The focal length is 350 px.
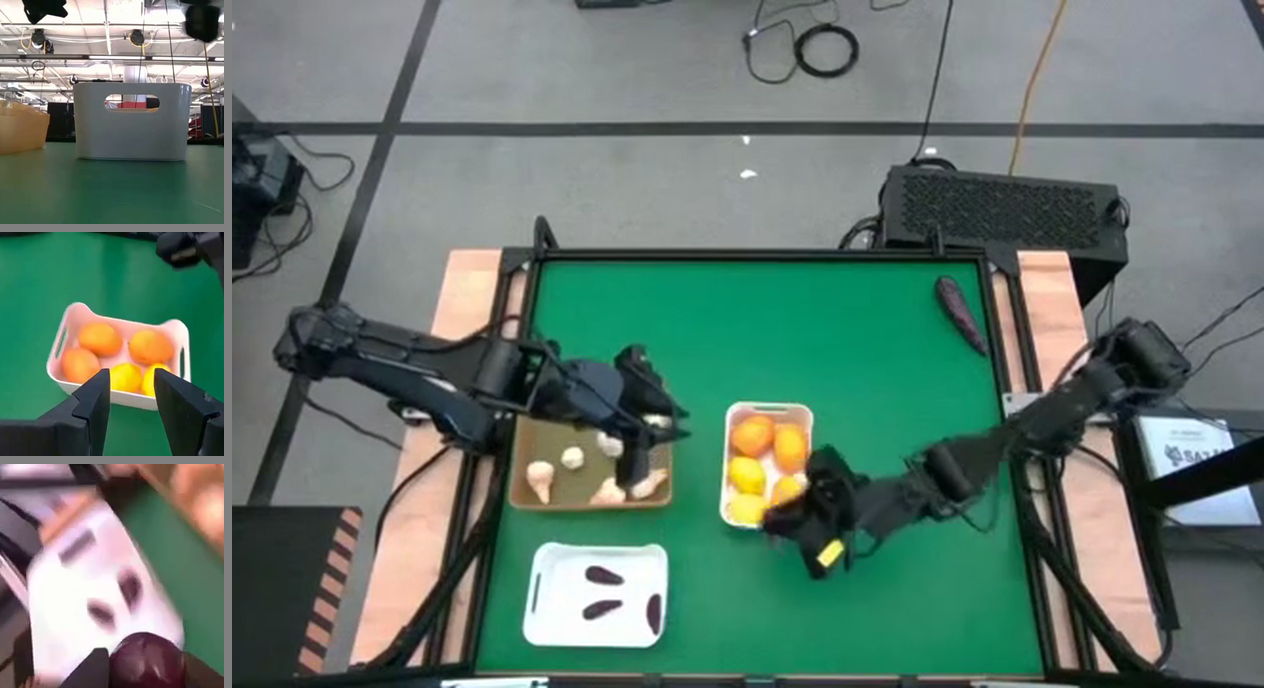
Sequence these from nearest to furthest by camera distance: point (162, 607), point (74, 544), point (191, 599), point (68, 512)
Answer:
point (162, 607) → point (191, 599) → point (74, 544) → point (68, 512)

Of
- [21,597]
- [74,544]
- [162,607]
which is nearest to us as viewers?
[162,607]

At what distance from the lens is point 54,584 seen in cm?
43.9

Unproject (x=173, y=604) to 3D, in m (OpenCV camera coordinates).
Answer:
(0.066, 0.031, 0.379)

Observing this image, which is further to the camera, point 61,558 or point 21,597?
point 21,597

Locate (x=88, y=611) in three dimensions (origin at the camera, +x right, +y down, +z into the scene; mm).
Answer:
(-24, 36, 358)

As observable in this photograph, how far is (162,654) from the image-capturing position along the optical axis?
93 millimetres

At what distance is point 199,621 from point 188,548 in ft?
0.33

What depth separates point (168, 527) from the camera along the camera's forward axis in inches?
18.02

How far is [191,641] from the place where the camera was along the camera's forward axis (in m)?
0.34

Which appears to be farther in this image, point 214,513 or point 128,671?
point 214,513

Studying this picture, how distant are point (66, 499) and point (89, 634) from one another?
43.6 centimetres

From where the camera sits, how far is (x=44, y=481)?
0.52 metres

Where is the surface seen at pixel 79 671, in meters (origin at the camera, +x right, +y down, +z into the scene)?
(-0.008, 0.024, 0.086)

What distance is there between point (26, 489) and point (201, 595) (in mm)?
303

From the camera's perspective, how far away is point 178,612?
364 mm

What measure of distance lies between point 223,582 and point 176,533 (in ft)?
0.37

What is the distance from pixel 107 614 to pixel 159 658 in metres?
0.25

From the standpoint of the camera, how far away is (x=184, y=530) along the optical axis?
1.417 ft

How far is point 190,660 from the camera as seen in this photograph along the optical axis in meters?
0.10

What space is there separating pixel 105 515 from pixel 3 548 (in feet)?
0.66

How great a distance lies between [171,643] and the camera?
0.10 meters

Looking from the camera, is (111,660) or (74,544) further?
(74,544)
